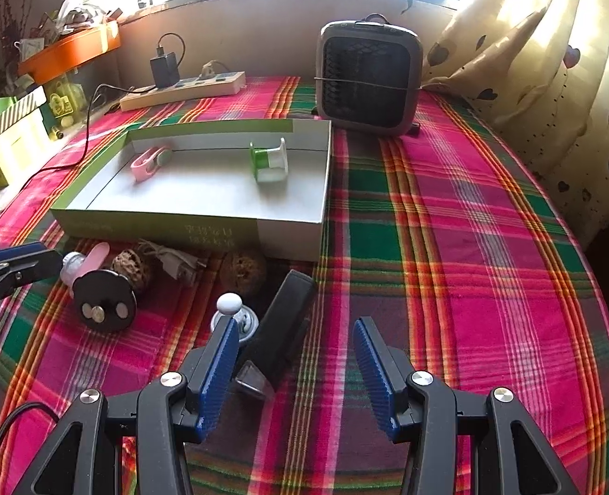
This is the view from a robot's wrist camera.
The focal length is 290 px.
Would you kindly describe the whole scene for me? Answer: A table covered with a bright plaid cloth holds a shallow open box, a grey heater-like appliance and a power strip with something plugged in. Several small objects, including a black block-like item and some brown, wrinkled round ones, lie in front of the box. A pale curtain with dark heart shapes hangs on the right, and the gripper's fingers reach in from the bottom.
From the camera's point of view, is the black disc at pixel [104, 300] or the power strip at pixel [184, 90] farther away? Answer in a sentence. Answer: Out of the power strip at pixel [184, 90] and the black disc at pixel [104, 300], the one further from the camera is the power strip.
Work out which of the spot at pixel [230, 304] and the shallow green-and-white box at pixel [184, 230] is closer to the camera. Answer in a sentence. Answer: Depth-wise, of the spot at pixel [230, 304] and the shallow green-and-white box at pixel [184, 230], the nearer is the spot at pixel [230, 304].
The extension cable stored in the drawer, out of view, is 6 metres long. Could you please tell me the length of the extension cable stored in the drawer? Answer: It is 6 metres long.
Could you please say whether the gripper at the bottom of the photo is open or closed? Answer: The gripper is open, with a clear gap between its two fingers.
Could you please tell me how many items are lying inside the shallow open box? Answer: There are two items inside the box.
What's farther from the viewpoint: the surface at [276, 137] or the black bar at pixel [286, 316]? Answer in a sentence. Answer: As for the surface at [276, 137] and the black bar at pixel [286, 316], the farther away is the surface at [276, 137].
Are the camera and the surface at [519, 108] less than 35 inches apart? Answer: Yes
